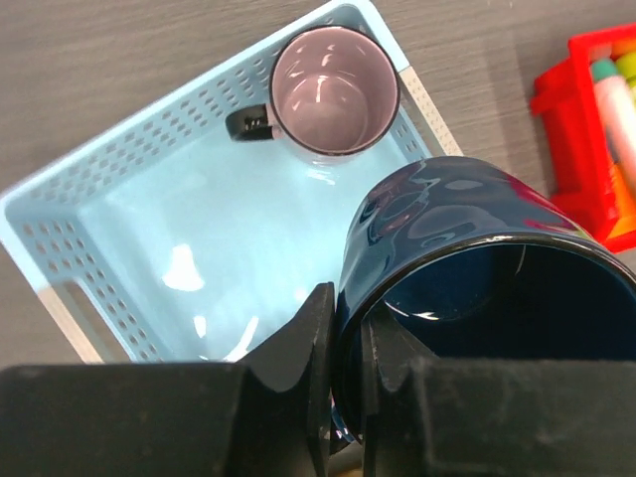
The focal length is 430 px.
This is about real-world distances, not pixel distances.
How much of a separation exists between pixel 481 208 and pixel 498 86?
1.067 ft

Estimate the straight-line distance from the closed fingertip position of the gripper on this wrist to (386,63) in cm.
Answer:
20.4

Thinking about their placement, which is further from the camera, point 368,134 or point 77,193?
point 77,193

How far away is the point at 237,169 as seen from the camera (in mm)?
377

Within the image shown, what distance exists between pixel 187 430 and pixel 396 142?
1.198 feet

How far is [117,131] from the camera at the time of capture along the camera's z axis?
0.297 metres

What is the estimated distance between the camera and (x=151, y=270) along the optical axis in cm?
37.9

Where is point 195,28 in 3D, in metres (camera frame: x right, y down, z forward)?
(-0.104, -0.179, 0.374)

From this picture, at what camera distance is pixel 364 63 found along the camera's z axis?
11.75 inches

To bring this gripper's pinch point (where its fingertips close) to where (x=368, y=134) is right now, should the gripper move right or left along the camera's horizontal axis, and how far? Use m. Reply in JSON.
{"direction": "right", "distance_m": 0.027}

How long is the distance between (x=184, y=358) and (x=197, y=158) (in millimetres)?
173

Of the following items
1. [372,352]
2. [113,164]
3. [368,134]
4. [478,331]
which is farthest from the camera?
[113,164]

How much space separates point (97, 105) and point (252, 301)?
0.211m

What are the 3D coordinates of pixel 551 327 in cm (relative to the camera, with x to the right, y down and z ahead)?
(8.4, 3.2, 14.7)

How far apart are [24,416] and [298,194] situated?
0.349 m

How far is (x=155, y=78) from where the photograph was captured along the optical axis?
1.233 feet

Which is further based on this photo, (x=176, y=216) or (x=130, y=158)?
(x=176, y=216)

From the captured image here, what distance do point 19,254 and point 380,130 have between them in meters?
0.256

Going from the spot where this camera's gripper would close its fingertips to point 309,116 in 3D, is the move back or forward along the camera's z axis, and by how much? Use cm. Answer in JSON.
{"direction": "forward", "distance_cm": 16.1}

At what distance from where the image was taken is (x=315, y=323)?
10.3 cm

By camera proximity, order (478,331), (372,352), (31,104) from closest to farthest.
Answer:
(372,352) → (478,331) → (31,104)

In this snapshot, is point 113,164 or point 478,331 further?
point 113,164

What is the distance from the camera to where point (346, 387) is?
0.113 meters

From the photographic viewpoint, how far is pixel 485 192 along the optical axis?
118 mm

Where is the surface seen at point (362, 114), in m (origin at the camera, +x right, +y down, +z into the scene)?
(0.033, -0.090, 0.310)

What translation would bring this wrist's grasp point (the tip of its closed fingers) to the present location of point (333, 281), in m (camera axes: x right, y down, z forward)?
(0.006, 0.020, 0.232)

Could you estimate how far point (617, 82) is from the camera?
34.2cm
